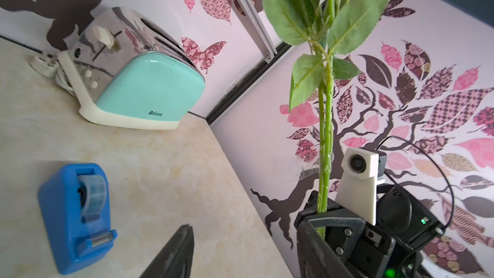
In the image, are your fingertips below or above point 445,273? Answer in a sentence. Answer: The fingertips appear above point 445,273 in the image.
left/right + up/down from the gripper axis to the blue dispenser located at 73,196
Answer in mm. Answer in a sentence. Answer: Aligning the claw with the blue dispenser located at 73,196 in the end effector's frame takes 213 millimetres to the left and 94 millimetres down.
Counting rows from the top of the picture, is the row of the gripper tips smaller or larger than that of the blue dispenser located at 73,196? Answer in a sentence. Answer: The row number is larger for the gripper tips.
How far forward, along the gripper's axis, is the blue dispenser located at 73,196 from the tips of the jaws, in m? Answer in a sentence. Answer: Along the gripper's pointing direction, the blue dispenser located at 73,196 lies ahead of the fingertips by 0.116 metres.
